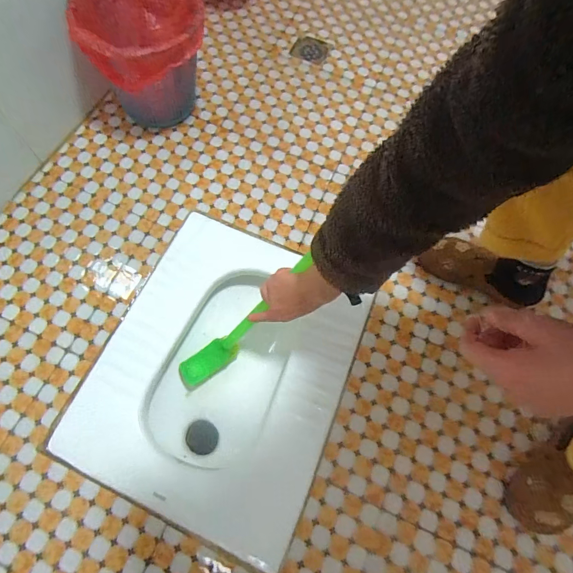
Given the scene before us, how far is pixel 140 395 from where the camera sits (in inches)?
26.63

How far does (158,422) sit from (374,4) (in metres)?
1.248

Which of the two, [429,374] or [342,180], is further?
[342,180]

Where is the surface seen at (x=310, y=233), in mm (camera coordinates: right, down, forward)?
(52, -118, 794)

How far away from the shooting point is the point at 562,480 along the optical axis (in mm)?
627

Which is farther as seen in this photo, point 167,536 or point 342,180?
point 342,180

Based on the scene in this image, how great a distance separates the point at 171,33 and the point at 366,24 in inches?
22.49

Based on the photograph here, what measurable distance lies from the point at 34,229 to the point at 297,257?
0.565m

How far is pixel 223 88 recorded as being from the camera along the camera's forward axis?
91.6 cm

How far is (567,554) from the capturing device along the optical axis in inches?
24.88

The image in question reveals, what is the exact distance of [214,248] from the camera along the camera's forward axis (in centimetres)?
76.0

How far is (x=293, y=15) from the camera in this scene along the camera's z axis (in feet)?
3.329

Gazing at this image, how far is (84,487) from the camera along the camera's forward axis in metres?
0.591

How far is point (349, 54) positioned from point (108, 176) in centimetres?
73.9

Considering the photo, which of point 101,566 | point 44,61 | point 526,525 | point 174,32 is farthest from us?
point 174,32

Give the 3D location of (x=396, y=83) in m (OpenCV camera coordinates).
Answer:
(0.295, -0.551, 0.977)

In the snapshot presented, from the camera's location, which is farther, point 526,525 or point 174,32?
point 174,32

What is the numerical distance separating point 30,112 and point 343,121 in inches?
28.41

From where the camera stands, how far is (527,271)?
676 millimetres

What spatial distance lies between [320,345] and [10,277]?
63.8 centimetres

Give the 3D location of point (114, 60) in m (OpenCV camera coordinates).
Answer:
(-0.324, -0.425, 0.650)

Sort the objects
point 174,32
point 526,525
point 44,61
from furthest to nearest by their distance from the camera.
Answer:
1. point 174,32
2. point 44,61
3. point 526,525

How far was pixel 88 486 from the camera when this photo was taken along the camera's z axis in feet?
1.941
